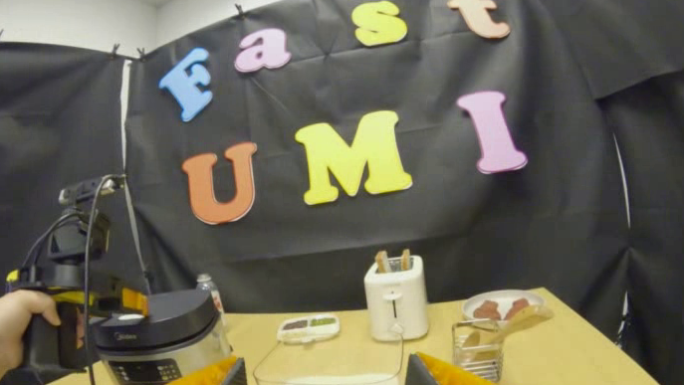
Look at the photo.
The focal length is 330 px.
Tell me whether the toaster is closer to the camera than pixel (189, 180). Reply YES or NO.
YES

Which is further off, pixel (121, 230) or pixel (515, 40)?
Between pixel (121, 230) and pixel (515, 40), the more distant from the lens is pixel (121, 230).

